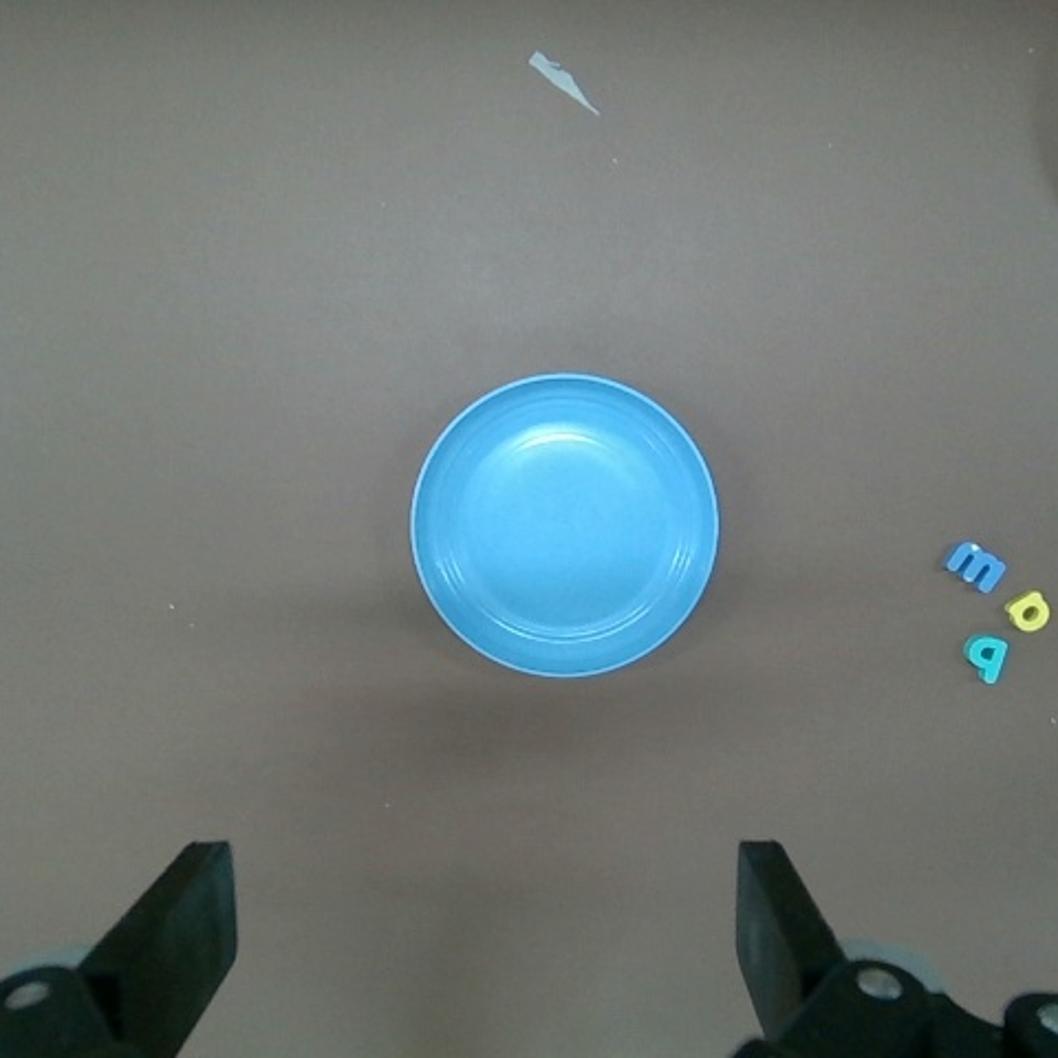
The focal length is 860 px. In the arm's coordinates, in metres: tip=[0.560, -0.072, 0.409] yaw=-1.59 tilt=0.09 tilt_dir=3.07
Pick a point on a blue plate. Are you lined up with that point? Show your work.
Blue plate: pixel (567, 525)
Spot straight below the gripper: (529, 525)
Gap right in the image: about 0.025 m
Gap up in the image: about -0.001 m
Image right, in the arm's axes = (cos(yaw), sin(yaw)) = (cos(-1.59), sin(-1.59)) = (-0.019, -1.000)
Image up, in the arm's axes = (-sin(yaw), cos(yaw)) = (1.000, -0.019)
Move = gap right * image right + gap up * image up = 0.025 * (-0.019, -1.000) + (-0.001) * (1.000, -0.019) = (-0.001, -0.025) m
New position = tip + move = (0.560, -0.072) + (-0.001, -0.025) = (0.559, -0.097) m
Length of the move = sqrt((-0.001)^2 + (-0.025)^2) = 0.025 m
Lined up (within 0.02 m)? 0.025 >= 0.02, so no
